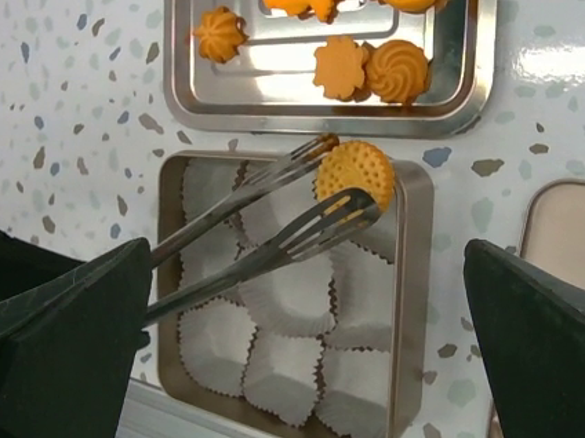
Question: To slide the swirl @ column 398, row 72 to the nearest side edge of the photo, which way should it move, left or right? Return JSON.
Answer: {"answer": "right"}

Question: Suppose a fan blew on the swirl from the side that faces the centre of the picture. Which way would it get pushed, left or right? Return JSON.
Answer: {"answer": "right"}

